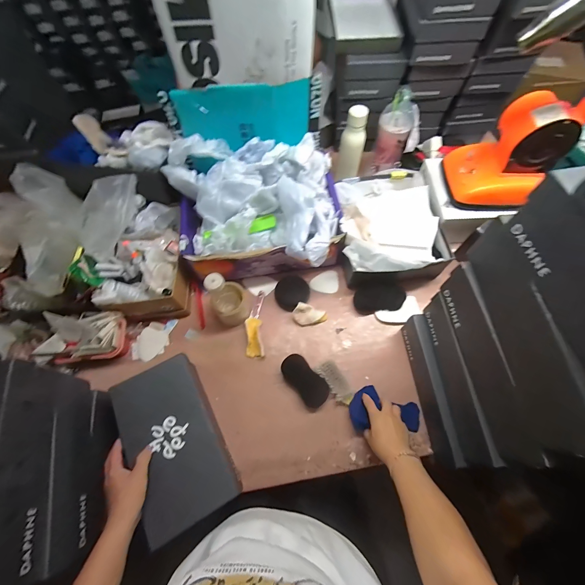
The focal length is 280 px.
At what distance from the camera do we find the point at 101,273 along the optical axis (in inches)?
25.46

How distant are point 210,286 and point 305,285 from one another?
25.4 cm

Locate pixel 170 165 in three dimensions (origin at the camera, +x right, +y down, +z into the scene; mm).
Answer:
(-299, -313, 683)

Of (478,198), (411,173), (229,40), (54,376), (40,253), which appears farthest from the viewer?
(411,173)

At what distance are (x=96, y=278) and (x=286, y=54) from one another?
63.2 cm

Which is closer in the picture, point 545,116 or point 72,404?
point 72,404

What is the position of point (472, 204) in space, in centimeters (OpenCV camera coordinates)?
(45.6, -22.2, 70.5)

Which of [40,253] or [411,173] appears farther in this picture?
[411,173]

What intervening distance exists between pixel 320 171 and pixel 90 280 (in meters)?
0.613

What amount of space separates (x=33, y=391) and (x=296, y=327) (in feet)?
1.675

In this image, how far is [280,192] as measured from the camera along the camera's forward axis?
0.662 metres

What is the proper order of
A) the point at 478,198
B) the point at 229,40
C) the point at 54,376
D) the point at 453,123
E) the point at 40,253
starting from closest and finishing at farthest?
the point at 54,376 → the point at 229,40 → the point at 40,253 → the point at 478,198 → the point at 453,123

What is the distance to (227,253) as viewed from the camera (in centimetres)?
67.4

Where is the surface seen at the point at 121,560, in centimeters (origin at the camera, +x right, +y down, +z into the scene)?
(-24.1, 37.9, 39.3)

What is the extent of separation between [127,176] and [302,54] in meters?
0.485

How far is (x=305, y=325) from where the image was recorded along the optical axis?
0.713 metres

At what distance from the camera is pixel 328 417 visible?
0.625 m

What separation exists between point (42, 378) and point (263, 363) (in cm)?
41.3

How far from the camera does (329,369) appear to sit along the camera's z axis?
64.7 cm

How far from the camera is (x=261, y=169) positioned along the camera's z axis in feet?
2.290

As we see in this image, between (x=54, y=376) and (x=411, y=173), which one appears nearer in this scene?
(x=54, y=376)

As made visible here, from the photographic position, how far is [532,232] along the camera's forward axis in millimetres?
338

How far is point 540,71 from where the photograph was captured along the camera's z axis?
4.106 ft
